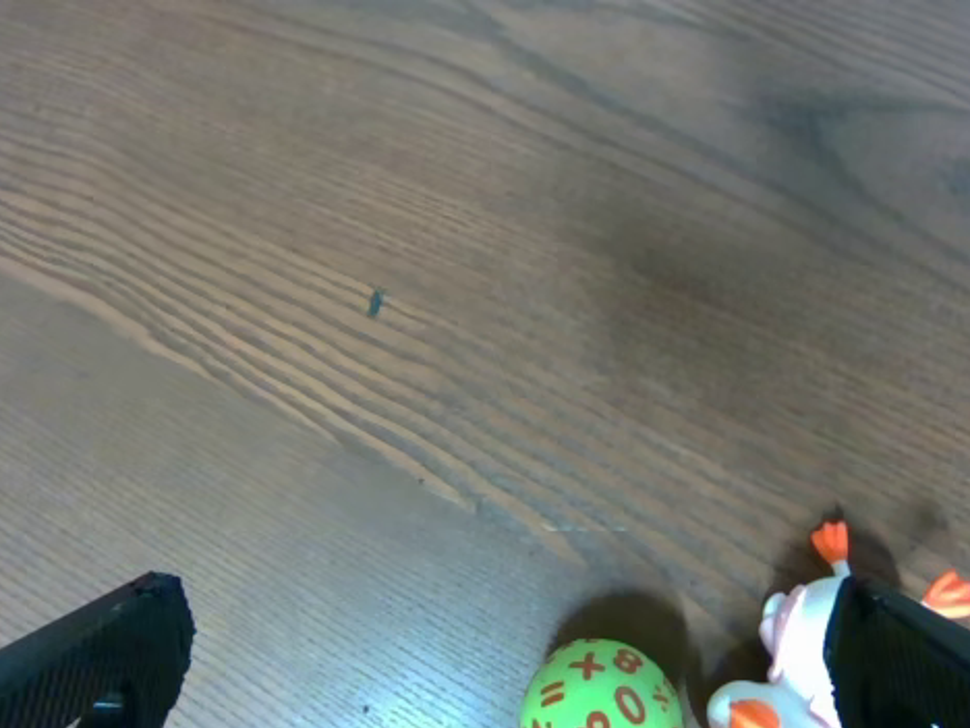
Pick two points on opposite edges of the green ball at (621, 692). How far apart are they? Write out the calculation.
Physical span ~ 5.9 cm
Edges: (525, 692), (676, 692)
Span in the image = 676 - 525 = 151 px
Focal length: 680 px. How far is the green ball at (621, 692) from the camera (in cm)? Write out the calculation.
Distance from the camera = focal length * physical span / span in the image = 680 * 5.9 / 151 = 26.6 cm
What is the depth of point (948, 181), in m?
0.332
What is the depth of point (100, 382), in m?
0.367
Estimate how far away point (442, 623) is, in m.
0.319
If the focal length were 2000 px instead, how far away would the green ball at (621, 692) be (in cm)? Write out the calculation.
Distance from the camera = focal length * physical span / span in the image = 2000 * 5.9 / 151 = 78.1 cm
